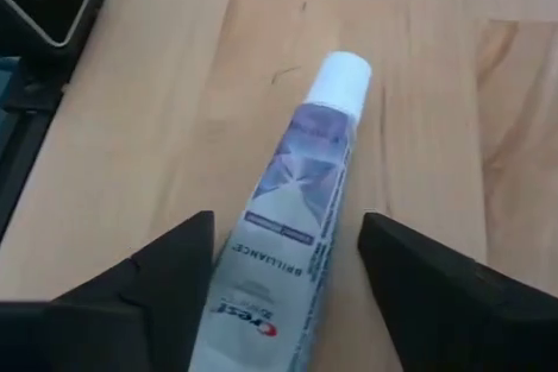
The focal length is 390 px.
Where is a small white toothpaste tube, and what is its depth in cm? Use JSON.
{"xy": [293, 187], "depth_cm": 10.0}
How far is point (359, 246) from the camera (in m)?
0.110
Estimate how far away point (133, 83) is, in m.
0.146
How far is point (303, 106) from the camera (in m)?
0.110
